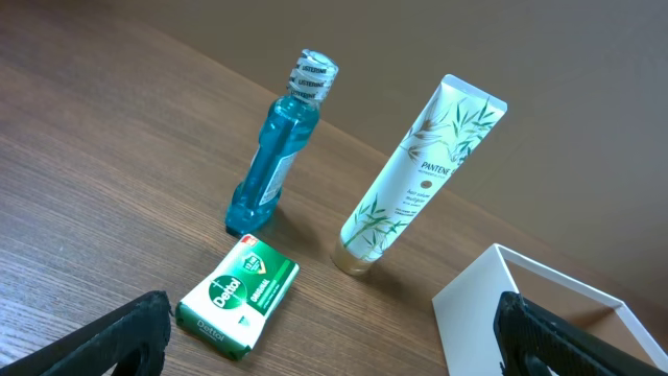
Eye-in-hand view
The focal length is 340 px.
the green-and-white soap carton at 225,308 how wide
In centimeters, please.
5.2 centimeters
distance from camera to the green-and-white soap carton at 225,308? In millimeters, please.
231 millimeters
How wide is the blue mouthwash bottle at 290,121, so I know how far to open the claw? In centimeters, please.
3.3 centimeters
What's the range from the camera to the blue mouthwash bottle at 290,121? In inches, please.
10.2 inches
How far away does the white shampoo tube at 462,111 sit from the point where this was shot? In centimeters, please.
26.4 centimeters
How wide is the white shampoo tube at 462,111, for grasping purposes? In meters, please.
0.050 meters
